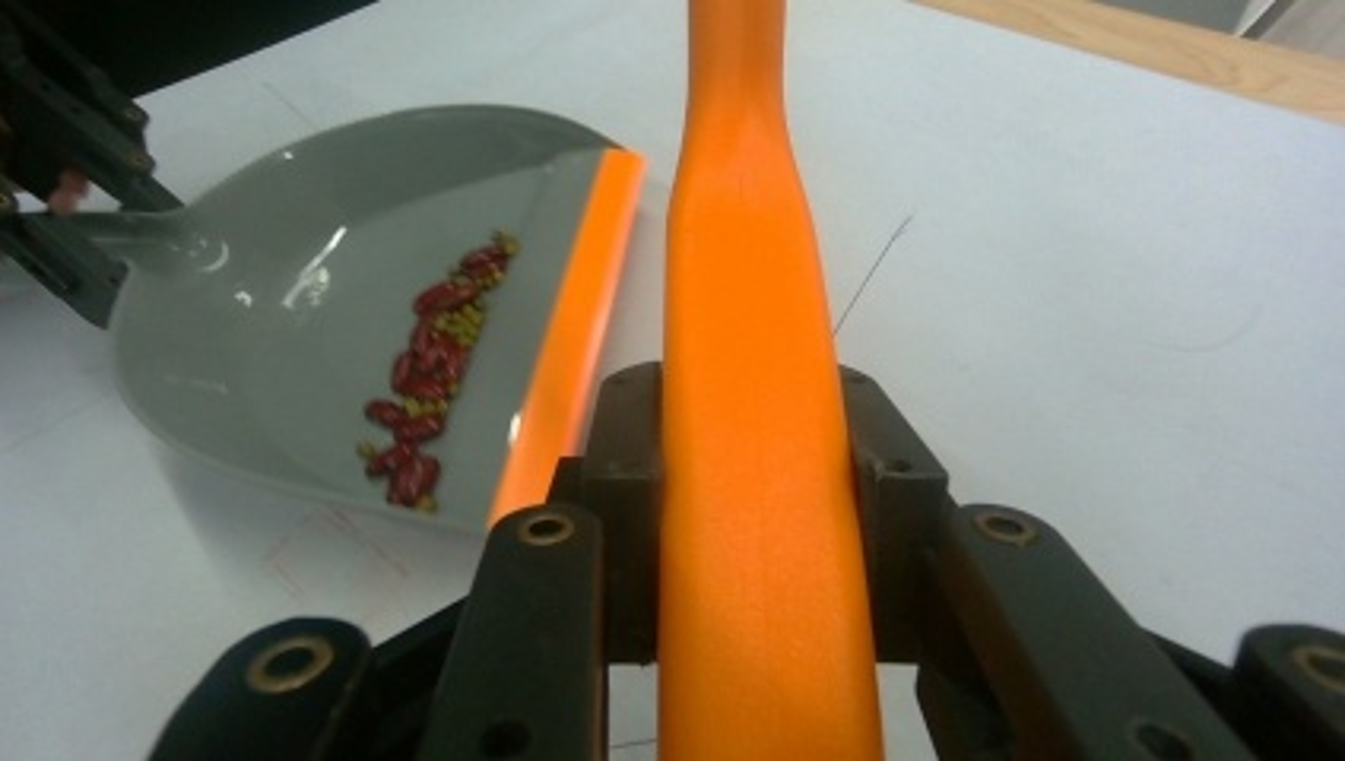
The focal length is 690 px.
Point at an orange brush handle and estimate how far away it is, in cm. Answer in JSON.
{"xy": [769, 689], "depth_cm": 6.9}
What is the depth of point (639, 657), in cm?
8.0
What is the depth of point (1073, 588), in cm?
6.1
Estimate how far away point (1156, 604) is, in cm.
17.6
